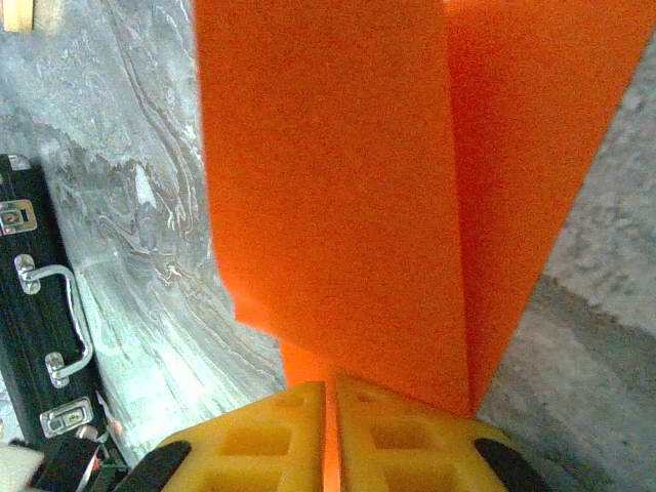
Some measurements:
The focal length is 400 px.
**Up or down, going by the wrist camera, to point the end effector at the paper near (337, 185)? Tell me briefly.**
It has to go up to point at the paper near (337, 185).

